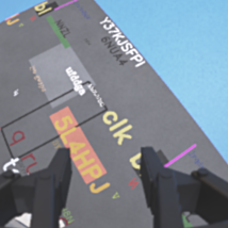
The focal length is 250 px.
Estimate the real-world distance between pixel (118, 126) and pixel (189, 99).
(A) 3.1 cm
(B) 6.6 cm
(B) 6.6 cm
camera-to-pixel (38, 14) minus camera-to-pixel (163, 161)?
(A) 2.9 cm
(B) 4.4 cm
(C) 6.5 cm
(D) 2.0 cm
(C) 6.5 cm
Depth to pixel (96, 96), please.
(A) 38.4 cm
(B) 69.0 cm
(C) 11.9 cm
(D) 21.3 cm
(D) 21.3 cm
Give me the direct distance from pixel (94, 99) to pixel (96, 96). Report lengths in centimeters.
0.4 cm
Does pixel (126, 224) or pixel (118, 126) sit farther from the camera?
(A) pixel (126, 224)
(B) pixel (118, 126)
(B) pixel (118, 126)
From this vantage point, how far off is pixel (189, 99)?
(A) 21.1 cm
(B) 33.6 cm
(A) 21.1 cm
